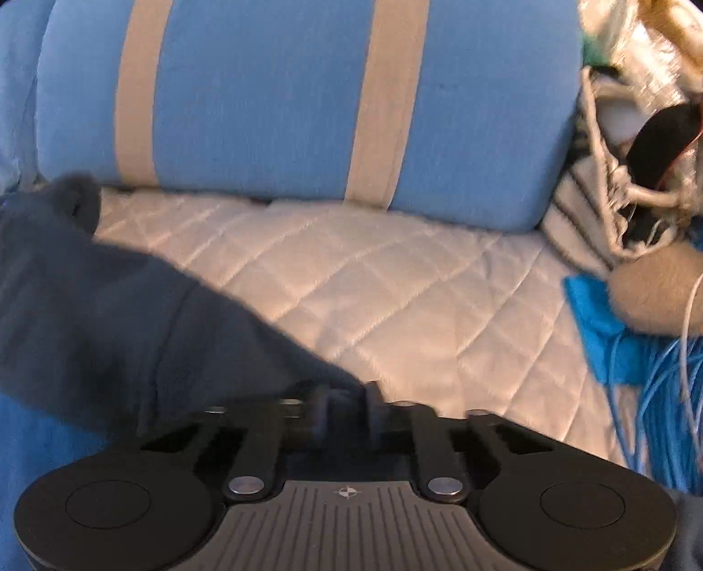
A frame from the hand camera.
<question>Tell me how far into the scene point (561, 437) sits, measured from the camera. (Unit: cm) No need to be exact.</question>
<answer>16</answer>
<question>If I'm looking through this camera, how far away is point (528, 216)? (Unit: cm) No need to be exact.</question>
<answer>30</answer>
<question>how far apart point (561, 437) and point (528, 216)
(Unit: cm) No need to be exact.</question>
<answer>21</answer>
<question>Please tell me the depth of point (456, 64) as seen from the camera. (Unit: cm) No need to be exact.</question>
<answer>22</answer>
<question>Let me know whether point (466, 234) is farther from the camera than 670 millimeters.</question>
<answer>No</answer>
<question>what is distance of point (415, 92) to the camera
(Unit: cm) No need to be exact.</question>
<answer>23</answer>
